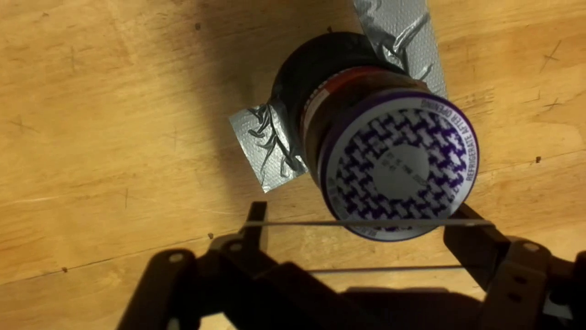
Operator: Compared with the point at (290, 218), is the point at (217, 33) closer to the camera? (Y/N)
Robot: Y
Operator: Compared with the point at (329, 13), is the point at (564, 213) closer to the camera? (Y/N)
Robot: N
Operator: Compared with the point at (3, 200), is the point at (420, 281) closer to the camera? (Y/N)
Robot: N
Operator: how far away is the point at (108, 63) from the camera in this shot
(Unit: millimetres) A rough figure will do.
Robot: 235
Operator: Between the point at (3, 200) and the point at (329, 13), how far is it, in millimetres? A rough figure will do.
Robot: 292
